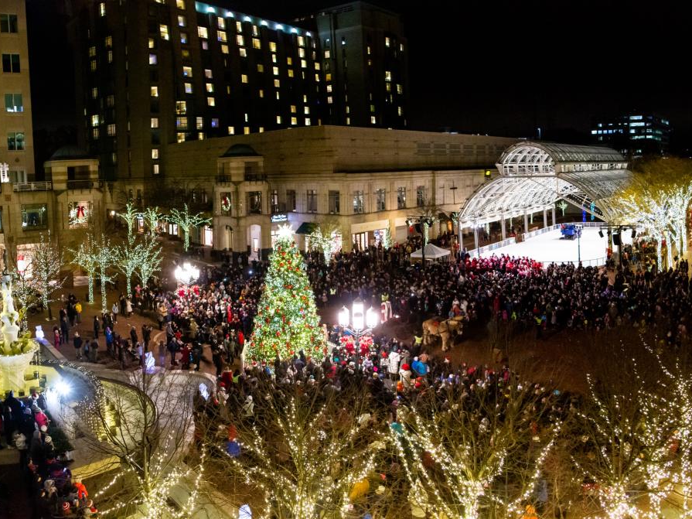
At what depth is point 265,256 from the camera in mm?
46559

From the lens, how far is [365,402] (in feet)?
46.7

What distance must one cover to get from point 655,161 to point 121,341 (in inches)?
1745

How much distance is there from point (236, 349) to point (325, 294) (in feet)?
25.4

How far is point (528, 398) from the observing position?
1481 centimetres

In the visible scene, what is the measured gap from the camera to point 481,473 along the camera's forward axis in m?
10.2

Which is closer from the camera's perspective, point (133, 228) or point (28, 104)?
point (28, 104)

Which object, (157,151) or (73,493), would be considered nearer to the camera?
(73,493)

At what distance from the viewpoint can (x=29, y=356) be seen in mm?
19000

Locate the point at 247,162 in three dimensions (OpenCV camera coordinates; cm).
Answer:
(-786, -769, 5088)

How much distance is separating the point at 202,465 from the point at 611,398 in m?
8.86

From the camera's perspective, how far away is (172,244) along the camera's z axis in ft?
172

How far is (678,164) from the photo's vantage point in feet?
150

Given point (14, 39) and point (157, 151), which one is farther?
point (157, 151)

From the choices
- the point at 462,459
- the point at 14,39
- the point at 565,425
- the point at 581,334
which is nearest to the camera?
the point at 462,459

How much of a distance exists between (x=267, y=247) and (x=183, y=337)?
25173mm

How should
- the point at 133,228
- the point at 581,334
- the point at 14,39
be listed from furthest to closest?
the point at 133,228 > the point at 14,39 > the point at 581,334

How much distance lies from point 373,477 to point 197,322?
14406 mm

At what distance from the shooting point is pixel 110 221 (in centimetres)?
5319

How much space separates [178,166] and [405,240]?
2627 centimetres

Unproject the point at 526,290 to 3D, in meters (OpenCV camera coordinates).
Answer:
(7.60, 1.30, 26.58)

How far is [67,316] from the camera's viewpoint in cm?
2829

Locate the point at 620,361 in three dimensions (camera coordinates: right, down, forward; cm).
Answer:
(683, 254, 1559)
